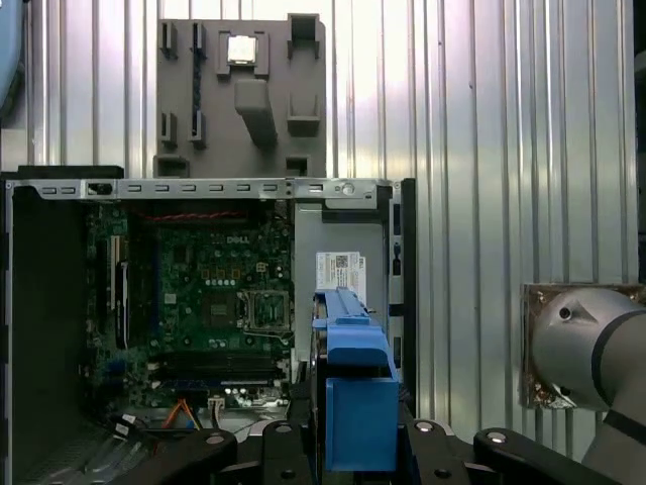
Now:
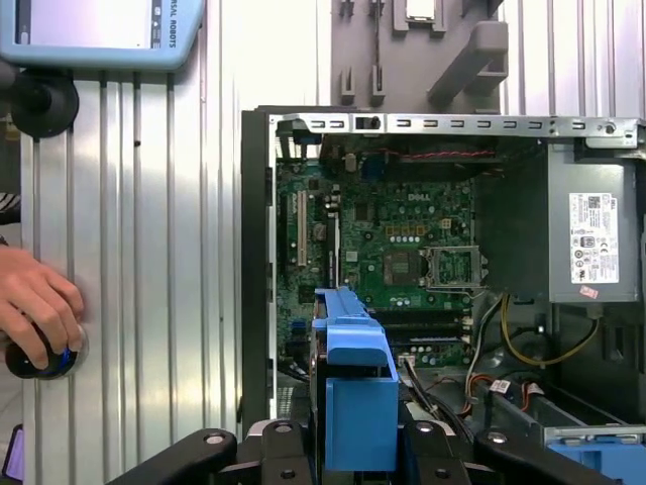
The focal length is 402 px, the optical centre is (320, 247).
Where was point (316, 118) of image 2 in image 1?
[48, 185]
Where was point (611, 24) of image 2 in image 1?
[442, 64]
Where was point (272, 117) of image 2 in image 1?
[8, 183]
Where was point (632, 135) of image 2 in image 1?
[372, 197]
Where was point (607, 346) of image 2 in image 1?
hidden
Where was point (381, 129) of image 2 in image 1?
[112, 195]
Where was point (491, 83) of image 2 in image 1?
[309, 126]
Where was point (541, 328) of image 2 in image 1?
hidden
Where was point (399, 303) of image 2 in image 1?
[217, 345]
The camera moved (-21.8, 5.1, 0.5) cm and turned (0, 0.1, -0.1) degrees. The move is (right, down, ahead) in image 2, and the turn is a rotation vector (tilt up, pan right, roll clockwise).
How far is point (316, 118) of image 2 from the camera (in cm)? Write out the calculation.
Match in image 1: (48, 185)
Lens distortion: small
Without the rotation = (48, 185) rotated by (0, -0.1, 0.1) degrees = (47, 184)
Disparity in x = 47 - 316 = -269 px
Pixels from centre = 47 - 320 = -273 px
Depth = (focal length * move right - pixels from centre * move ahead) / disparity = (402 * (-21.8) - (-273) * 0.5) / (-269) = (-8763.6 - (-136.5)) / (-269) = -8627.1 / (-269) = 32.1 cm
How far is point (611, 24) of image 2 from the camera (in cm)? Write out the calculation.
Match in image 1: (442, 64)
Lens distortion: small
Without the rotation = (442, 64) rotated by (0, -0.1, 0.1) degrees = (442, 64)
Disparity in x = 442 - 611 = -169 px
Pixels from centre = 442 - 320 = 122 px
Depth = (focal length * move right - pixels from centre * move ahead) / disparity = (402 * (-21.8) - 122 * 0.5) / (-169) = (-8763.6 - 61) / (-169) = -8824.6 / (-169) = 52.2 cm
